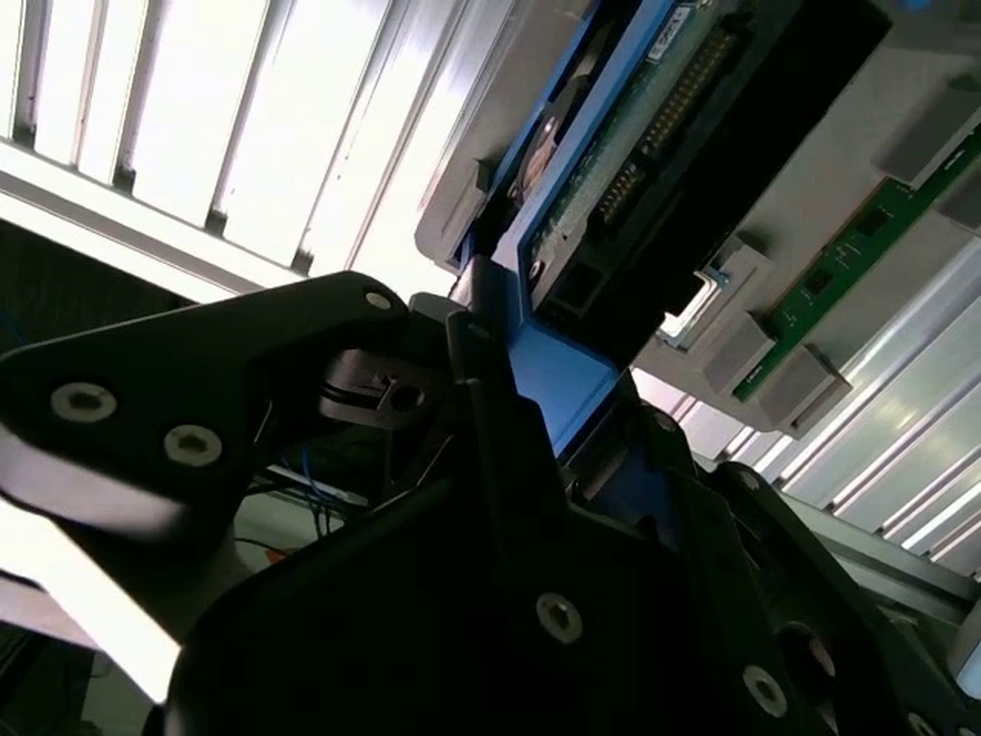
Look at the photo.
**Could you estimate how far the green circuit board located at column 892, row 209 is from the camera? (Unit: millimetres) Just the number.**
232

